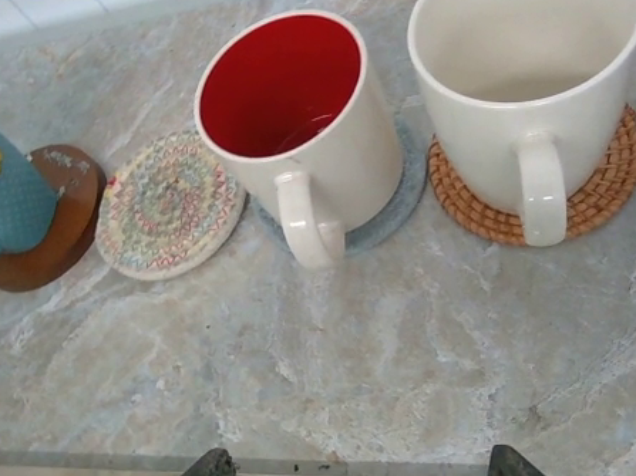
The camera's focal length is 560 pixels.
Find the true width of the red-lined cup at pixel 293,117. I need it in centimeters. Tell me briefly.
The red-lined cup at pixel 293,117 is roughly 8 cm across.
How far off is the round woven coaster at pixel 609,188 from whoever took this picture in centimeters? Tell me briefly.
The round woven coaster at pixel 609,188 appears at a camera distance of 27 cm.
How much length does the red-lined cup at pixel 293,117 have in centimeters? Tell me briefly.
The object referred to as the red-lined cup at pixel 293,117 is roughly 11 cm long.
What's the camera's distance to the red-lined cup at pixel 293,117 in centimeters? Tell me briefly.
In camera coordinates, the red-lined cup at pixel 293,117 has a depth of 31 cm.
